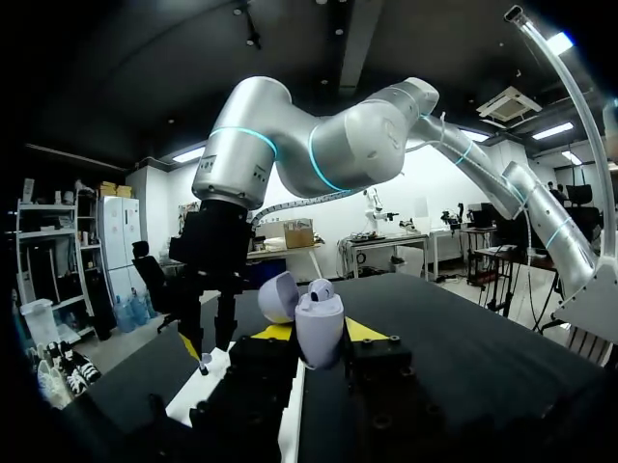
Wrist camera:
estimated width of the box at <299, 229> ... 0.34 metres.
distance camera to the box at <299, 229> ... 2.44 metres.
